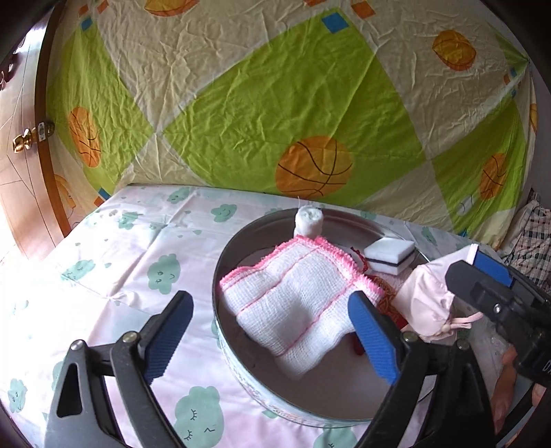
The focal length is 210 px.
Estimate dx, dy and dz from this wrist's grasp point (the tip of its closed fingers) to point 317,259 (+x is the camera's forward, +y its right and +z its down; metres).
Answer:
(0.041, 0.040, -0.015)

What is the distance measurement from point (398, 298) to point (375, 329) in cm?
12.0

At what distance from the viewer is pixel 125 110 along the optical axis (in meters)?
0.301

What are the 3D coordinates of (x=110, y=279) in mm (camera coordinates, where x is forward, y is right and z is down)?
(217, -212, 58)

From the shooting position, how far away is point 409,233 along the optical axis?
0.401 m

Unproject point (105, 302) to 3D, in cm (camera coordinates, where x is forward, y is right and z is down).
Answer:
(18.6, -19.6, 8.0)

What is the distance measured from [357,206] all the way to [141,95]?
52.2cm

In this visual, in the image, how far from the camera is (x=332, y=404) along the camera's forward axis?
0.446ft

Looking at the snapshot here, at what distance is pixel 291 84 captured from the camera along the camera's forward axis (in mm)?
282

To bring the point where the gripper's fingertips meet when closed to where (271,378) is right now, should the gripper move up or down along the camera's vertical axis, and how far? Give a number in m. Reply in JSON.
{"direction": "down", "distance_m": 0.091}

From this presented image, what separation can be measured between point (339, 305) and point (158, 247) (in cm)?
25.9

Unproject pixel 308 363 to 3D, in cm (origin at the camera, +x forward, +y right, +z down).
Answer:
(13.4, 2.9, 9.4)

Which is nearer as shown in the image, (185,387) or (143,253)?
(185,387)

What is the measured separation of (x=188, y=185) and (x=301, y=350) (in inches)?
16.30

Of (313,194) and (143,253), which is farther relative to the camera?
(313,194)

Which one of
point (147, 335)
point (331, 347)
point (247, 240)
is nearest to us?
point (147, 335)

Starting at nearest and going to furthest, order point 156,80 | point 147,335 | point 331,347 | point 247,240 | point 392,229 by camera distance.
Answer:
point 147,335 → point 331,347 → point 247,240 → point 156,80 → point 392,229

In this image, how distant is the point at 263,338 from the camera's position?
14.0cm

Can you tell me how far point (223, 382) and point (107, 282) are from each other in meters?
0.193

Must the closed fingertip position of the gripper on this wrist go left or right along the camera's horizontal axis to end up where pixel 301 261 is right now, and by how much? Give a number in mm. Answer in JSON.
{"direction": "right", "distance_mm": 27}

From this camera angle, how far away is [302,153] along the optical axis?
14.20 inches

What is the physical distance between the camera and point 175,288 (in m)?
0.230

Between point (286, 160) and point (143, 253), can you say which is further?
point (286, 160)

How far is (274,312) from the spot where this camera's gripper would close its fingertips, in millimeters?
26

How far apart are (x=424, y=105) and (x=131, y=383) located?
50.6cm

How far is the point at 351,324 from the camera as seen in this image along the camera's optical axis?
0.135 meters

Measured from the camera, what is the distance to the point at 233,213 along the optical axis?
1.269 ft
